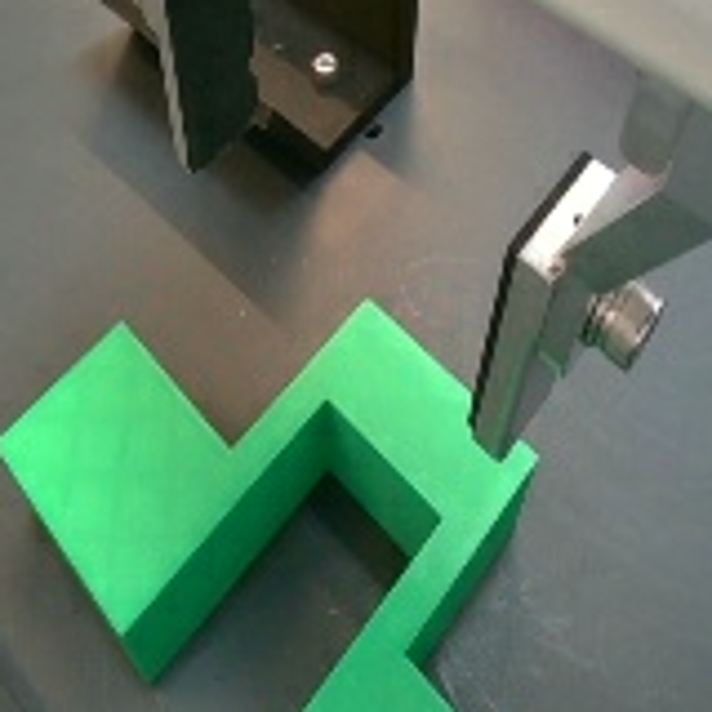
Depth of pixel x=238, y=51 from the viewer? Report lengths in cm. Digits only. 17.0
is pixel x=509, y=398 nearer to camera compared to pixel x=407, y=126
Write 1 for yes and 0 for no. 1
What is the distance between the camera and pixel x=242, y=611? Report lengths in cm. Digits only. 19.6
What's the depth of pixel x=313, y=549 in this frame? Report lengths in cm. Digits only. 20.5
what is distance of pixel x=117, y=109 to the camera
Report lengths in cm. Digits only. 29.7
For the log: distance between pixel x=313, y=549 and pixel x=242, y=611? Report lengths in cm. Digits only. 2.5
What distance is pixel x=162, y=433 from the camera at? Report lengths in cm. Digits only. 18.7
